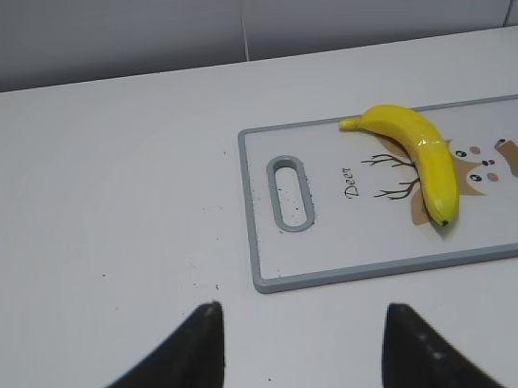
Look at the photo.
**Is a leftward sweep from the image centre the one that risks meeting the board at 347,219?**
no

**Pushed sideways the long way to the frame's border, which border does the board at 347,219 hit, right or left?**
left

